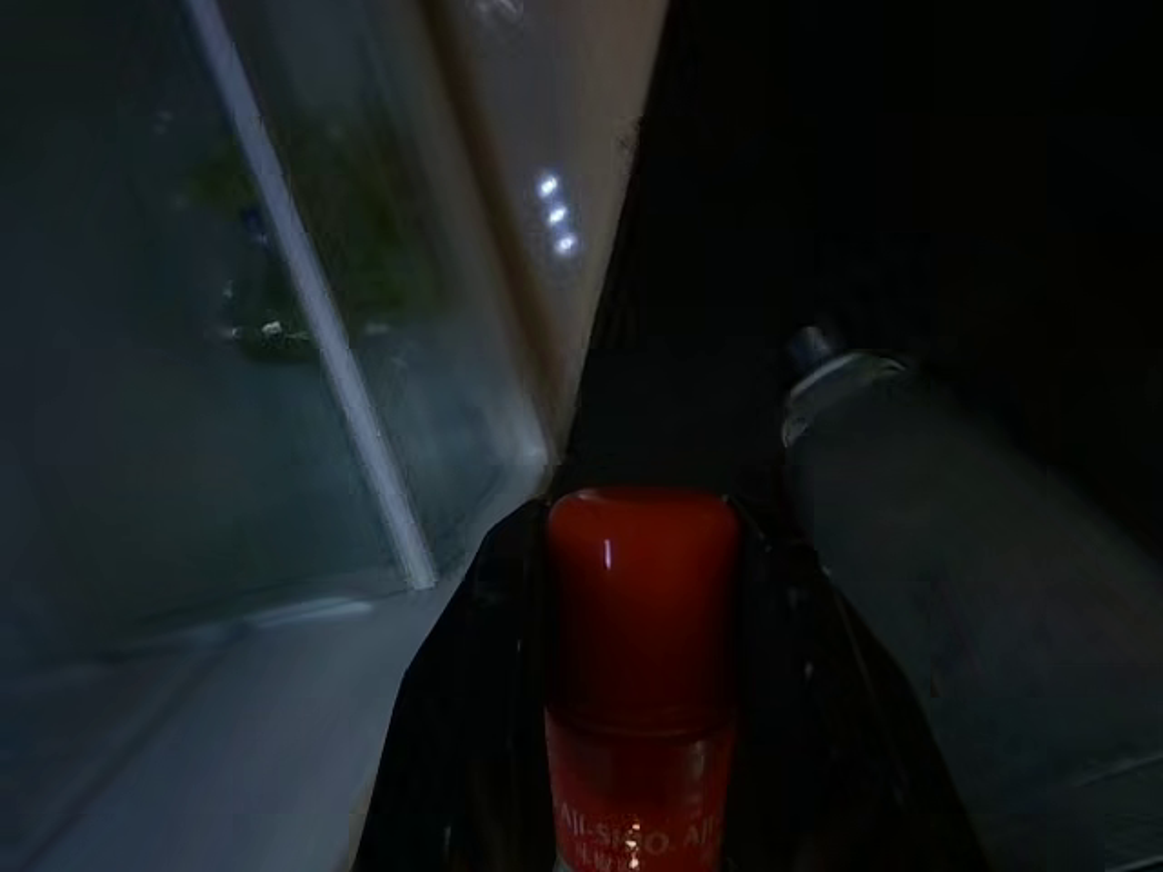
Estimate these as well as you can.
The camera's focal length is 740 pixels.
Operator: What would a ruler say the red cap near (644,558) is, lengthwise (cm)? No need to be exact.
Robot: 3 cm
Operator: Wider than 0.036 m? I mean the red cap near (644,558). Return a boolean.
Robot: false
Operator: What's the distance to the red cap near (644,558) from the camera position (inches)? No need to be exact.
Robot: 3 in
